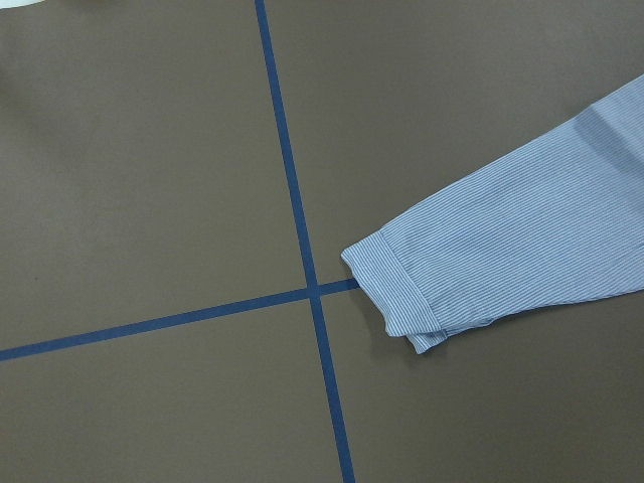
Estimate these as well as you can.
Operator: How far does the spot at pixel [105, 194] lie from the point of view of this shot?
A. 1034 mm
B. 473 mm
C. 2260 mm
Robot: B
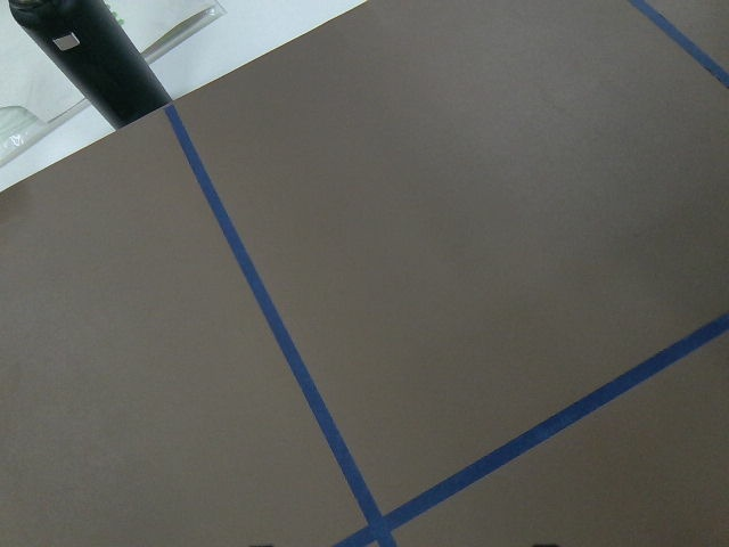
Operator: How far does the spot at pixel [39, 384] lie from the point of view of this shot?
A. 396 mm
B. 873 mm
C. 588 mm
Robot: A
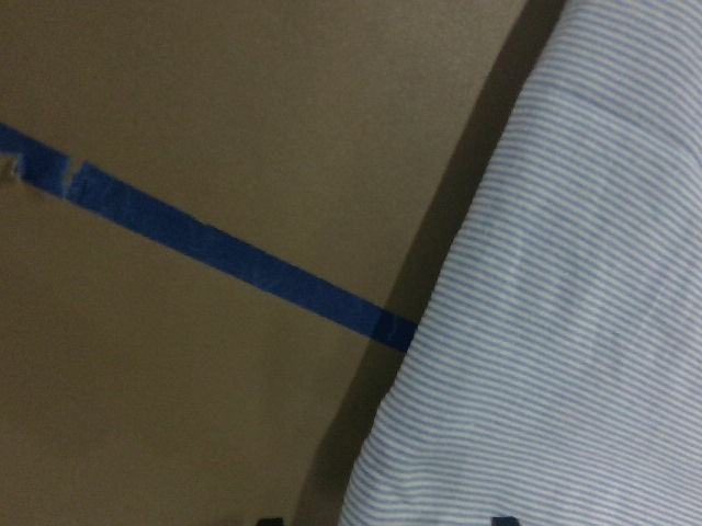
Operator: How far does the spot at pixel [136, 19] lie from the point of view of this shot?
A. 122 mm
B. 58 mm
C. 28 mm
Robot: A
